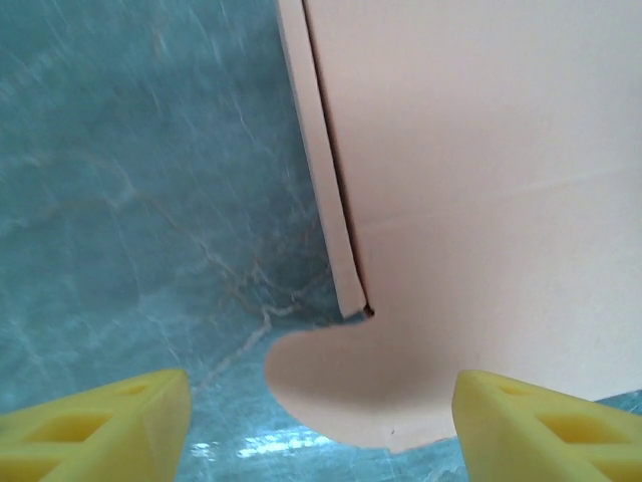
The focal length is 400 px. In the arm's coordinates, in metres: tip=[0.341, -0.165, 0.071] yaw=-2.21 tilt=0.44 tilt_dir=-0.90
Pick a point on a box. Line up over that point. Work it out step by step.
Box: at (471, 130)
Where the gripper would land: (305, 331)
Offset right in the image ≈ 0.043 m
Offset up in the image ≈ 0.063 m
Image right, in the arm's axes = (cos(yaw), sin(yaw)) = (cos(-2.21), sin(-2.21)) = (-0.597, -0.803)
Image up, in the arm's axes = (-sin(yaw), cos(yaw)) = (0.803, -0.597)
Move = offset right × image right + offset up × image up = 0.043 × (-0.597, -0.803) + 0.063 × (0.803, -0.597) = (0.025, -0.072) m
Target = tip + move = (0.341, -0.165) + (0.025, -0.072) = (0.366, -0.237) m
Distance to move = √(0.025² + (-0.072)²) = 0.076 m
Lined up already (within 0.02 m)? 0.076 ≥ 0.02, so no
